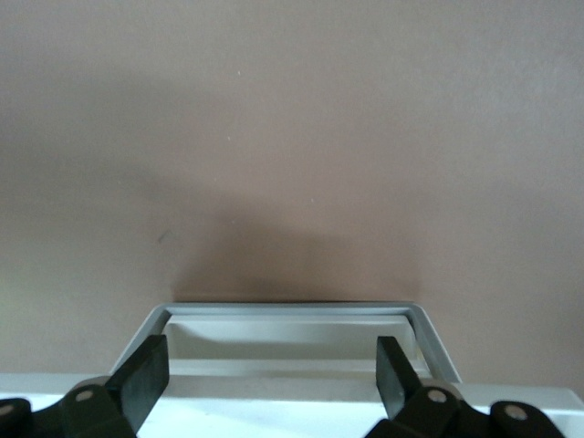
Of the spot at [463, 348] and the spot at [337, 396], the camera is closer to the spot at [337, 396].
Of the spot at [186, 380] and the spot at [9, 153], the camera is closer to the spot at [186, 380].
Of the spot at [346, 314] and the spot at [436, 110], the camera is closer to the spot at [436, 110].
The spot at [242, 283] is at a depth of 14.9 inches.
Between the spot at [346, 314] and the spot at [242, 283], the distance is 4.5 inches.
